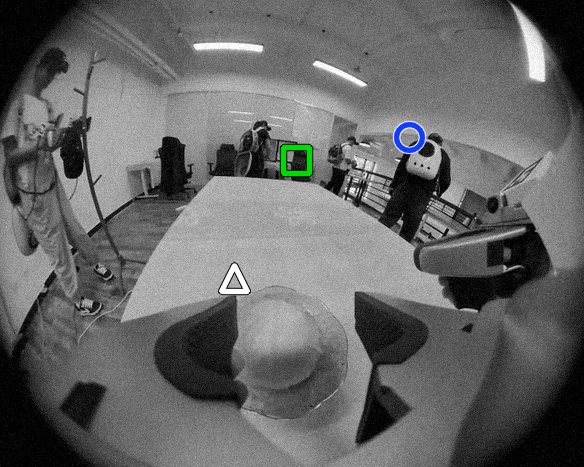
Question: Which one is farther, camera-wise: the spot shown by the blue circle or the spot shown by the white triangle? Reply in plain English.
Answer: From the camera's viewpoint, the farther of the spot shown by the blue circle and the spot shown by the white triangle is the spot shown by the blue circle.

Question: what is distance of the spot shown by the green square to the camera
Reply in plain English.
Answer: The spot shown by the green square sits 343 centimetres from the camera.

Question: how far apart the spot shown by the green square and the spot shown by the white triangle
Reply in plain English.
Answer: The real-world distance between the spot shown by the green square and the spot shown by the white triangle is approximately 376 centimetres.

